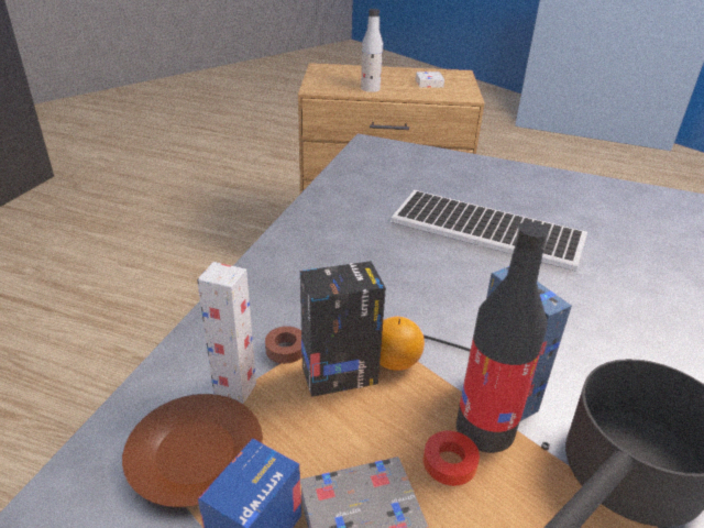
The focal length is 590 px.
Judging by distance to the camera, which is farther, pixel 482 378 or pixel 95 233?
pixel 95 233

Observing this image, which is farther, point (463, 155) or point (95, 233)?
point (95, 233)

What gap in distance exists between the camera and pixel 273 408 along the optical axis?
78.1 centimetres

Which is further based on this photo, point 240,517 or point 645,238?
point 645,238

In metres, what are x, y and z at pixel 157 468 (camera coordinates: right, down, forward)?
(-0.228, 0.239, 0.697)

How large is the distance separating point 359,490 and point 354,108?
134.5 centimetres

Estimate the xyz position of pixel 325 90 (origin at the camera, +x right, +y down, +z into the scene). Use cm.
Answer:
(-8.3, -53.1, 182.1)

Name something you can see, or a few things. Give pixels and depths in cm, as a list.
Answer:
- pot (645,427): 77.0 cm
- box (228,330): 71.6 cm

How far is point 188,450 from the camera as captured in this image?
2.356 feet

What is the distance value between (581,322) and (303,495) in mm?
532

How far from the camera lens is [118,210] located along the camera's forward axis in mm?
2552

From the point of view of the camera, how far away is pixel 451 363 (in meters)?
0.861

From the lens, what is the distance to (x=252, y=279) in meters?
1.011

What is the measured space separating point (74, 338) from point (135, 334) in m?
0.190

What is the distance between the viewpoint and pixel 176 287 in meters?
2.124

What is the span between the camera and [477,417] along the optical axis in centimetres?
70.9

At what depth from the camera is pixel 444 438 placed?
0.727 m

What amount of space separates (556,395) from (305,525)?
0.386 metres
